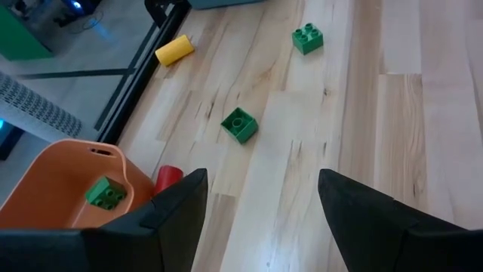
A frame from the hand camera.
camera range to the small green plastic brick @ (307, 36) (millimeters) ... 339
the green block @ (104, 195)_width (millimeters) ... 37
